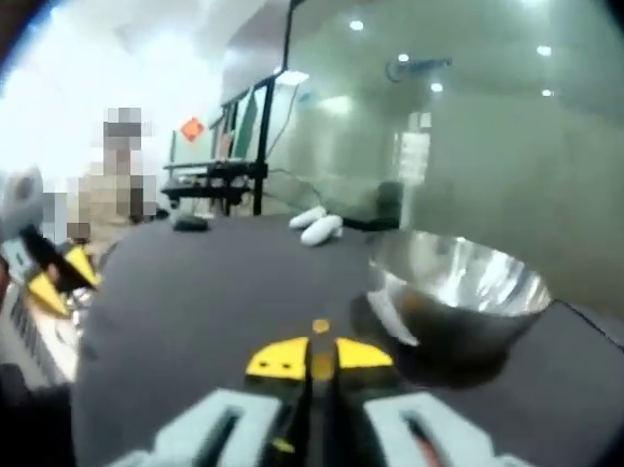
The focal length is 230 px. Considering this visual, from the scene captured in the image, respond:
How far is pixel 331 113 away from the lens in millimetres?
837

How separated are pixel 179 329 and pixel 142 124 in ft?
12.578

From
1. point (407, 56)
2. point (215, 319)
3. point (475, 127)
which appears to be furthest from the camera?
point (407, 56)

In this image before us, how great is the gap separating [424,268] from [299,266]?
194 millimetres

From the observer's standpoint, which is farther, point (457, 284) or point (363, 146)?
point (363, 146)

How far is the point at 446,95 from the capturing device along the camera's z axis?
441mm

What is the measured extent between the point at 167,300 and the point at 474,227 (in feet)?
2.030

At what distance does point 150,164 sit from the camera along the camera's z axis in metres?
2.782

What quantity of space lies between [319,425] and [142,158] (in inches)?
154.55

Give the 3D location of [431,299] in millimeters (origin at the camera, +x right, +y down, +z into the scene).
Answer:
(69, 39, 115)

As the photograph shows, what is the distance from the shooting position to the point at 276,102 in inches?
48.26

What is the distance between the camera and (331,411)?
0.122m

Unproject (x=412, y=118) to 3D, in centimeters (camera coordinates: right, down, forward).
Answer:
(28.7, -33.6, 55.1)

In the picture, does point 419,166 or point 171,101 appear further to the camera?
point 171,101

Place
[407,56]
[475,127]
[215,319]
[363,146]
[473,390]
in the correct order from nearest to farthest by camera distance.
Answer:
[473,390] → [215,319] → [475,127] → [407,56] → [363,146]

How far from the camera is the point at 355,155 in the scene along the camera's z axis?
76.4 cm

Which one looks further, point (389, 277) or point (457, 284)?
point (457, 284)

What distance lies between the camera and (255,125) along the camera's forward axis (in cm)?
82.4

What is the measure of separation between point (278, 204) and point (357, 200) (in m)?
0.622

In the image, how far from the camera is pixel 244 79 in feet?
2.150

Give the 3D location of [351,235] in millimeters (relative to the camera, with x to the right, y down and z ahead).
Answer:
(101, 4, 568)

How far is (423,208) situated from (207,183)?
1465 mm

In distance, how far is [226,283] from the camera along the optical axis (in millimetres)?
285
